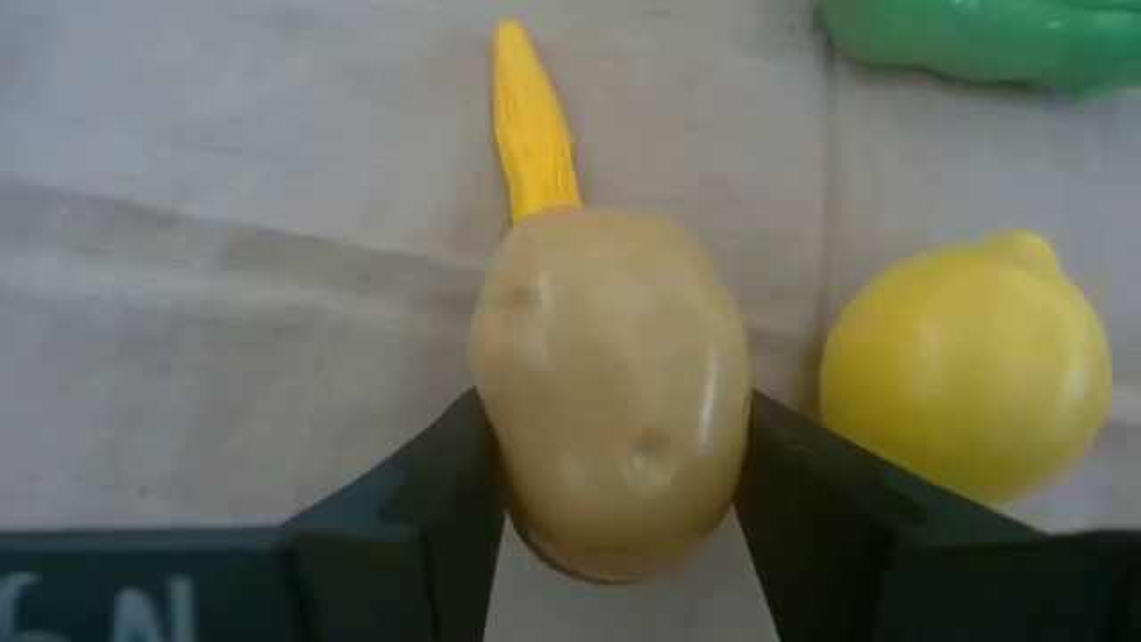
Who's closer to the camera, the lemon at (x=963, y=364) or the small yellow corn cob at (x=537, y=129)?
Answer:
the lemon
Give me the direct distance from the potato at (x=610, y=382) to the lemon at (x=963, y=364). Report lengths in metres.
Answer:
approximately 0.060 m
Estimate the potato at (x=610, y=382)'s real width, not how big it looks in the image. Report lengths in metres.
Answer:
approximately 0.041 m
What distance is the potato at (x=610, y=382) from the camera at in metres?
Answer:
approximately 0.082 m
